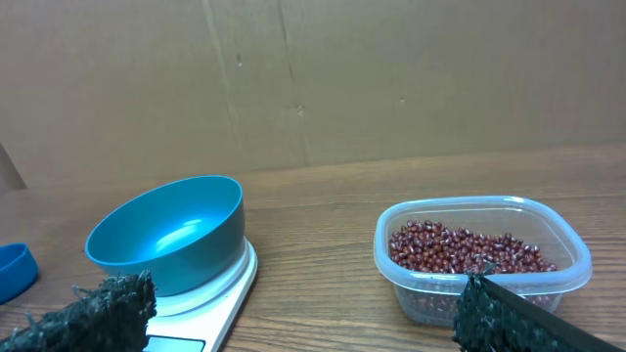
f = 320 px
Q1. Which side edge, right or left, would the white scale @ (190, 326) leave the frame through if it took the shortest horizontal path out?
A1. left

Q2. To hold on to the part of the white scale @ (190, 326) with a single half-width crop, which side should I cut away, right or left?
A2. right

